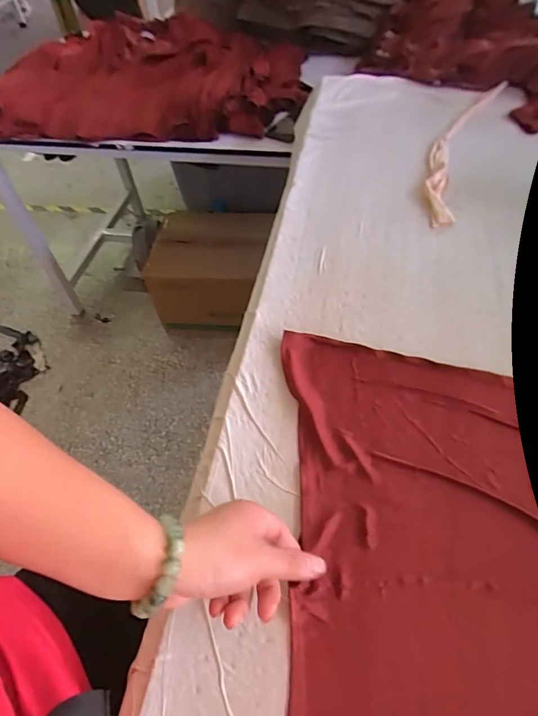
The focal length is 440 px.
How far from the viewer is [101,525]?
30.0 centimetres

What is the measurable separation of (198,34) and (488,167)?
108.2 cm

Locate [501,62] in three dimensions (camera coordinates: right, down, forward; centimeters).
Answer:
(45.3, -57.5, 86.3)

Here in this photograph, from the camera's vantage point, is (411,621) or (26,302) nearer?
(411,621)

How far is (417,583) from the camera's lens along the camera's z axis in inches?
15.42

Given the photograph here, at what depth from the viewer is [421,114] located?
91.5 centimetres

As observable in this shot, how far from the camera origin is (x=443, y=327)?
1.837ft

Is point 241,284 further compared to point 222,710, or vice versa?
point 241,284

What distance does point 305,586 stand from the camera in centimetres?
39.4

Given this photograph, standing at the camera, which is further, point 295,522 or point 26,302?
point 26,302

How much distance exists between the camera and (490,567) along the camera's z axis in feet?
1.29

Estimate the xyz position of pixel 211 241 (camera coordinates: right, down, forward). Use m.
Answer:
(-0.206, -0.420, 1.602)

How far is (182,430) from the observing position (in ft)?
4.96

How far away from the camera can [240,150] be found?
43.54 inches

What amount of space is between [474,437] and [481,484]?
0.05 meters

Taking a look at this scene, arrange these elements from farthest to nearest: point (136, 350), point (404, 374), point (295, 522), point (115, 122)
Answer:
point (136, 350) > point (115, 122) > point (404, 374) > point (295, 522)

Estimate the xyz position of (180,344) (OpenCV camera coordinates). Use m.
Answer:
(-0.347, -0.052, 1.738)

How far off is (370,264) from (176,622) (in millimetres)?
499

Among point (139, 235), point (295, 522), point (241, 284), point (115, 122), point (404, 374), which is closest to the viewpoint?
point (295, 522)

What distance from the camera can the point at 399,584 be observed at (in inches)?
15.41

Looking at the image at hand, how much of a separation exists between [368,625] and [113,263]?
6.695 feet

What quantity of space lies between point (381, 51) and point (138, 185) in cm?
151.0

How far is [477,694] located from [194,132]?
48.15 inches
